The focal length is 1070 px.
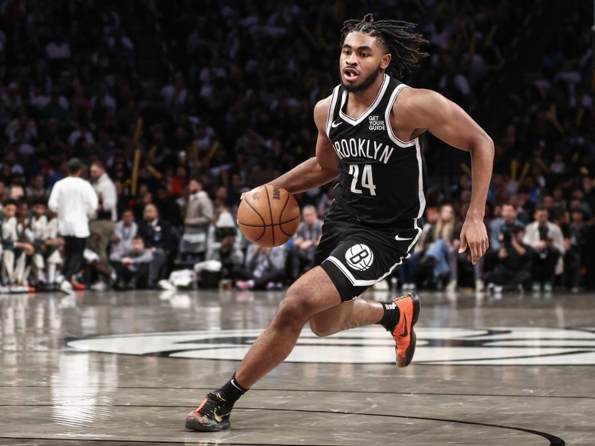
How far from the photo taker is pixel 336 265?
4644mm

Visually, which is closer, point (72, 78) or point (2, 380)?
point (2, 380)

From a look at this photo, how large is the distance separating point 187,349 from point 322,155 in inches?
112

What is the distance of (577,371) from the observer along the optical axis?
6.35m

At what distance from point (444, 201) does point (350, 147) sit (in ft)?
42.4

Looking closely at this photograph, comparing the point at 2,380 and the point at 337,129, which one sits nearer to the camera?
the point at 337,129

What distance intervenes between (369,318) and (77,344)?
10.5ft

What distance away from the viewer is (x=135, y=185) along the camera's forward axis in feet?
59.5

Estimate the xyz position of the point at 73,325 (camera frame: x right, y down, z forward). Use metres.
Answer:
(-2.00, 0.91, 9.55)

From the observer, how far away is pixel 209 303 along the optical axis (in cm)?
1270

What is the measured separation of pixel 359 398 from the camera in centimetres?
530

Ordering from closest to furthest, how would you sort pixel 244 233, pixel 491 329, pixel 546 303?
pixel 244 233
pixel 491 329
pixel 546 303

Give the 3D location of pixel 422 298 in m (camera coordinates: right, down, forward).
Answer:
(1.60, 0.97, 13.62)

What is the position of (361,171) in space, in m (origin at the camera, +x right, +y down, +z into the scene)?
(0.29, -0.24, 4.88)

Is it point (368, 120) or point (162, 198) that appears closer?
point (368, 120)

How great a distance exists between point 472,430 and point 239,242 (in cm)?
1197

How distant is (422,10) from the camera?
20888 mm

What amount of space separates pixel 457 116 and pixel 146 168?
45.8 feet

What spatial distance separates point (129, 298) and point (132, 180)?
16.5 ft

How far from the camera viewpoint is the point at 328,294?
14.9 ft

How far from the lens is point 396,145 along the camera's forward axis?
15.9 feet

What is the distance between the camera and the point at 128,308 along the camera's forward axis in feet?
38.2

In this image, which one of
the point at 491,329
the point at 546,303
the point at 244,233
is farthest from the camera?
the point at 546,303
